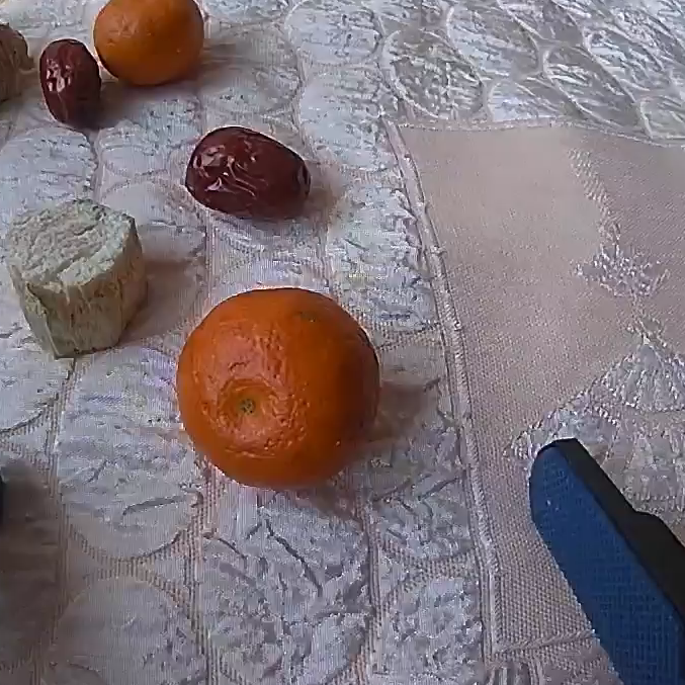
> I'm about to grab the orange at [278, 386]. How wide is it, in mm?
33 mm
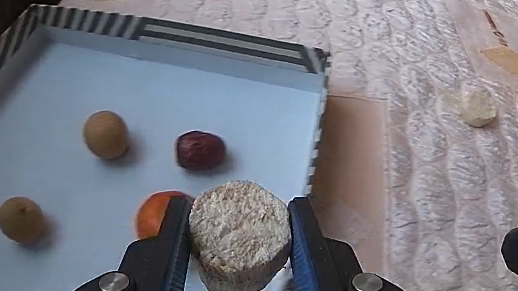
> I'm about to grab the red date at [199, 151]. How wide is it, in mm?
28 mm
